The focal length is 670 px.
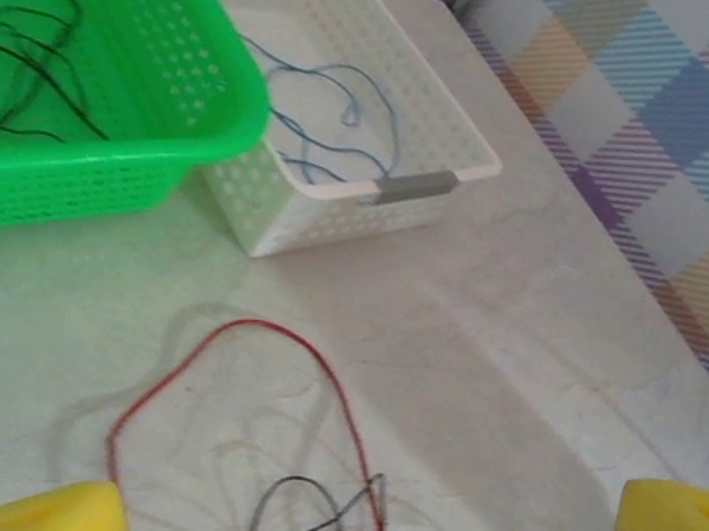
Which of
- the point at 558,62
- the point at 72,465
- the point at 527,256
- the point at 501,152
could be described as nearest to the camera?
the point at 72,465

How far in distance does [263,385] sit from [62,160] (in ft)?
0.56

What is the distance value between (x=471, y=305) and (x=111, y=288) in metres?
0.28

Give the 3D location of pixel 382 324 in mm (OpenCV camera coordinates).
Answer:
(20, 42, 474)

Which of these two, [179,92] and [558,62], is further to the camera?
[558,62]

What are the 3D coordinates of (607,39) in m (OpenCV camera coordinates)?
(0.300, -0.267, 0.783)

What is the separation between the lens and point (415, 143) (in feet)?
1.88

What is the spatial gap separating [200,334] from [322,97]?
283 millimetres

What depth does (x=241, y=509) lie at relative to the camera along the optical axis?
0.34m

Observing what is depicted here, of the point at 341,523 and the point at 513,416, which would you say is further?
the point at 513,416

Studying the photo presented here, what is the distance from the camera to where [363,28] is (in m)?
0.59

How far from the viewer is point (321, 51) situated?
0.63 meters

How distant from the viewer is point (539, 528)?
0.43 m

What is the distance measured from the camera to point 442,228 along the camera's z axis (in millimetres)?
576

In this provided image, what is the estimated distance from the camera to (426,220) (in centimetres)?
55.4

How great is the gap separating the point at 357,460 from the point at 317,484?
3.7 centimetres

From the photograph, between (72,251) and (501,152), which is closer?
(72,251)

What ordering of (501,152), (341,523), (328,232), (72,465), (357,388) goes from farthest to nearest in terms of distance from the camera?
(501,152) > (328,232) > (357,388) > (341,523) > (72,465)

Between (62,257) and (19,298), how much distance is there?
0.119 feet

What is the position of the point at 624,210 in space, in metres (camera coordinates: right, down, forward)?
(0.322, -0.066, 0.790)

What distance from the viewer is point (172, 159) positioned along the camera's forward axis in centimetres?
33.5

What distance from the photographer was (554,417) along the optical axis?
19.92 inches

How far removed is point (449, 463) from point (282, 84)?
1.127 ft
